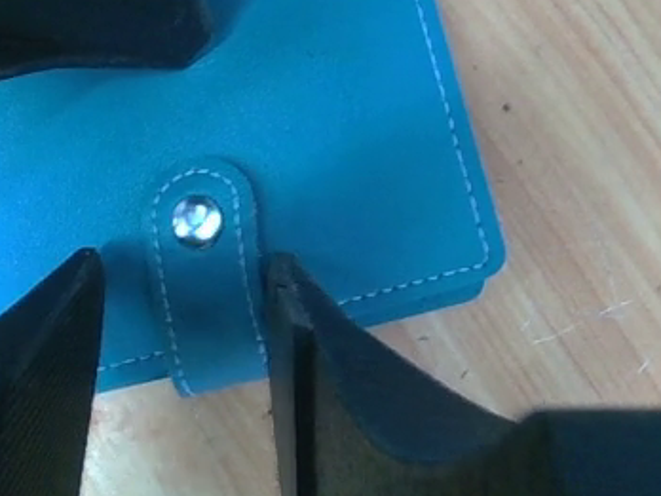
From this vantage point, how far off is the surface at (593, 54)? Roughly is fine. 167 mm
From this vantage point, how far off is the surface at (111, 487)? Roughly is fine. 174 mm
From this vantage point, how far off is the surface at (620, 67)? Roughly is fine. 168 mm
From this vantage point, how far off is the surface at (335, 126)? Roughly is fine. 149 mm
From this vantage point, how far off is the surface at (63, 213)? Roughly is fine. 146 mm
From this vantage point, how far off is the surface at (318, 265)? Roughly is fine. 153 mm
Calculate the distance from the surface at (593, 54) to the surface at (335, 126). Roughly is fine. 57 mm
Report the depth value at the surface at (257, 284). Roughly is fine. 150 mm
